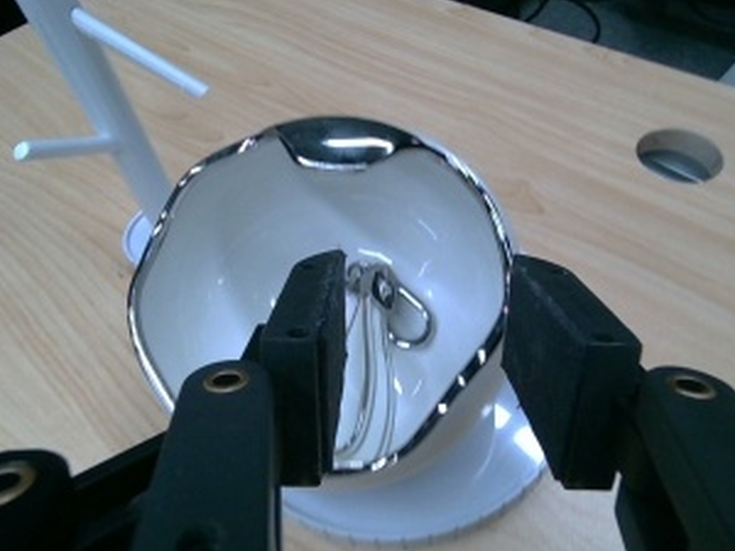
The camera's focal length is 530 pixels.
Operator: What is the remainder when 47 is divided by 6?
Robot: The remainder is 5.
Operator: how far away is the white peg stand @ 96,96 from point 672,111
Robot: That's roughly 13.3 in.
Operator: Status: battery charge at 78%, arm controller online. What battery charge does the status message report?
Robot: 78%
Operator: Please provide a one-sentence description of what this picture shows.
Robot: A black two-fingered gripper is positioned over a white, silver-rimmed container with a shiny metal object inside, on a light wood-grain table beside a white stand with projecting pegs.
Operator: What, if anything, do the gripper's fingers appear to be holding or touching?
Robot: The open fingers are positioned around the rim of a white bowl-like container, but they do not appear to be gripping anything firmly.
Operator: How far back from the lens is the white peg stand @ 96,96?
Robot: Approximately 8.9 in.
